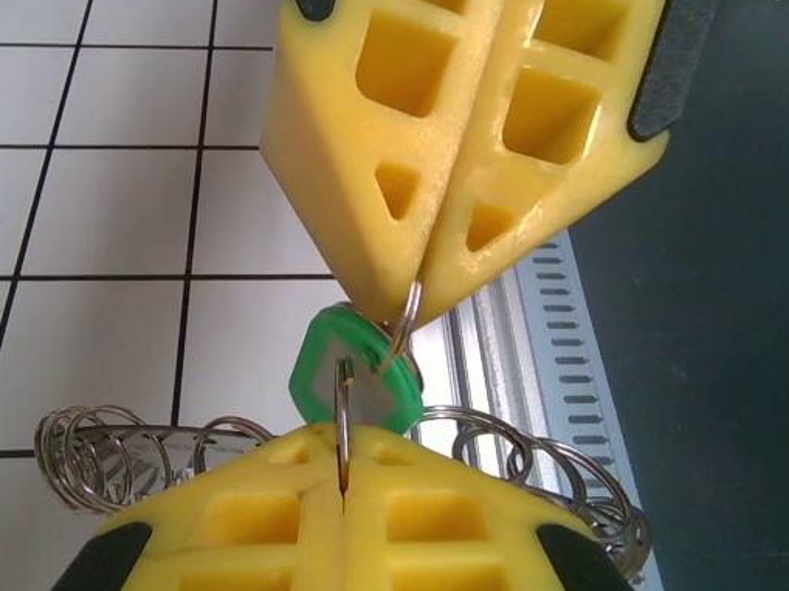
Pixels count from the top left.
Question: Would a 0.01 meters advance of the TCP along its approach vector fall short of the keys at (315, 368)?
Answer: yes

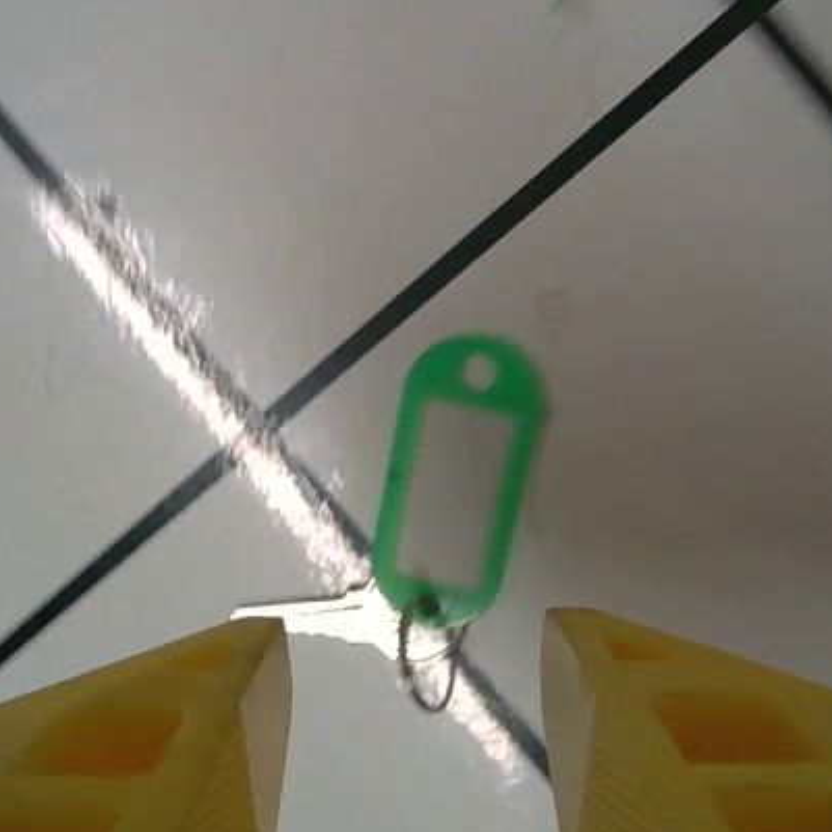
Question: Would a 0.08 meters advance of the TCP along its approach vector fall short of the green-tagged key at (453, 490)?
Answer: no

